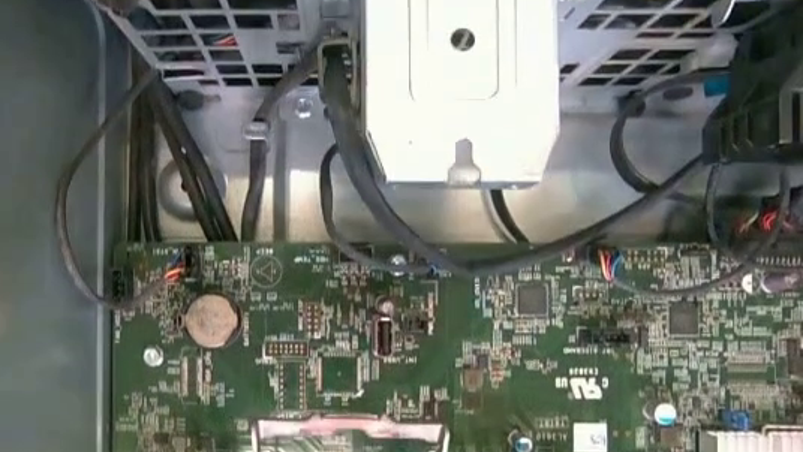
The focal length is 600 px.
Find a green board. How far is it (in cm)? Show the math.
Position in the image: (544, 353)
Edge pixels: (112, 382), (697, 446)
Size in pixels = √((697 - 112)² + (446 - 382)²) = 588 px
Real size ≈ 22.7 cm
Distance from the camera = focal length × real size / size in pixels = 600 × 22.7 / 588 = 23.2 cm
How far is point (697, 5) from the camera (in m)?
0.166
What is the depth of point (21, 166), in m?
0.169
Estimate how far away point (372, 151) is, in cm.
15.0
